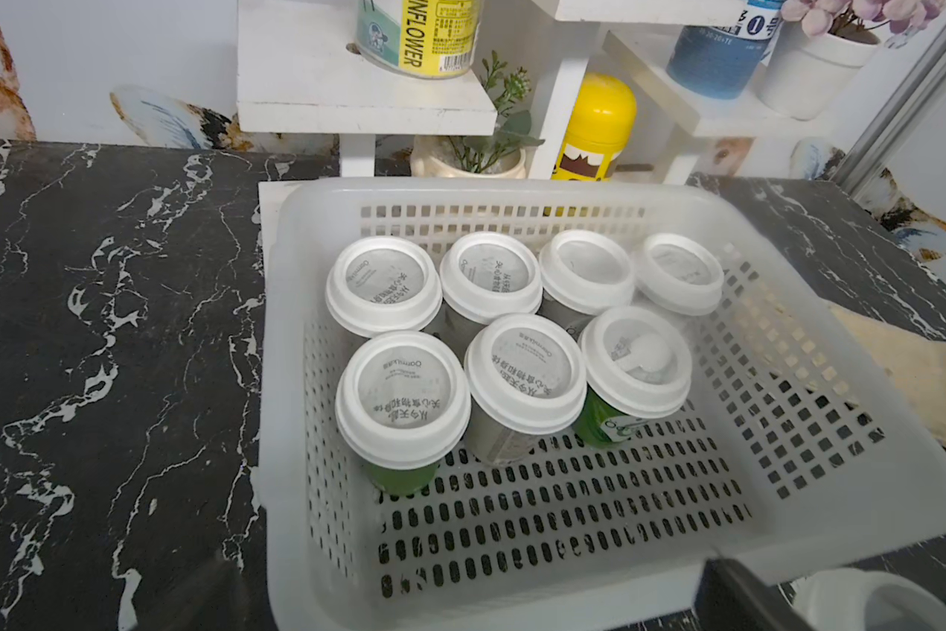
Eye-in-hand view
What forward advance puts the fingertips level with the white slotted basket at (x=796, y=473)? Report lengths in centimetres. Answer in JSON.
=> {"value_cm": 18.7}
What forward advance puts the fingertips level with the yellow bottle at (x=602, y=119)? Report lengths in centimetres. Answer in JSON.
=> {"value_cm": 37.9}
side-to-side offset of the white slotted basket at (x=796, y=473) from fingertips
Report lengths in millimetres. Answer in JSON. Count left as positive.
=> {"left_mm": -215}
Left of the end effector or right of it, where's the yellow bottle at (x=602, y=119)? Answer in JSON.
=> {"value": "right"}
